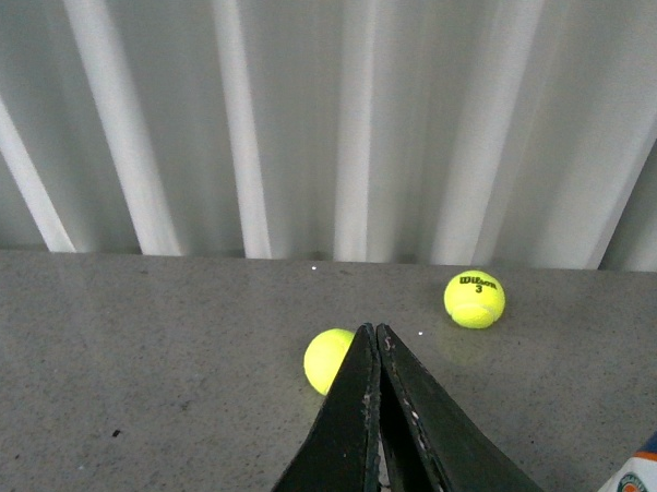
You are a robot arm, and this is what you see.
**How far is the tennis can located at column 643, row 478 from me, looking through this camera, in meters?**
0.248m

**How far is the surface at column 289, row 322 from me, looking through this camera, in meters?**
0.535m

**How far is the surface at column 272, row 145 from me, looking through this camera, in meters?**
0.540m

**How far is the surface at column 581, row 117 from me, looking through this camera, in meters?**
0.523m

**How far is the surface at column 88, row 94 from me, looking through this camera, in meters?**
0.523m

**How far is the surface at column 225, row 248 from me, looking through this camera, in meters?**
0.667m

